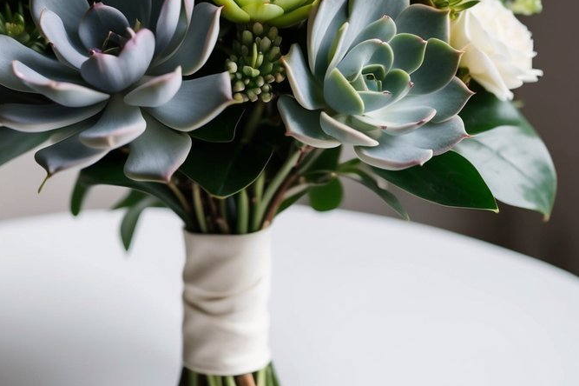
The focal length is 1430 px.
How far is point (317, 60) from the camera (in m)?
0.62
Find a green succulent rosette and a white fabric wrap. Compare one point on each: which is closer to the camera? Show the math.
Green succulent rosette: at (376, 78), depth ≈ 62.7 cm
White fabric wrap: at (226, 303), depth ≈ 71.9 cm
Compare the depths: 62.7 < 71.9
Answer: green succulent rosette
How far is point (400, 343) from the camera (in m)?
0.88
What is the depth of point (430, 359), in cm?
85.7
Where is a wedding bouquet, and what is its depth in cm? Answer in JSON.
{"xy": [236, 73], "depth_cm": 63.2}
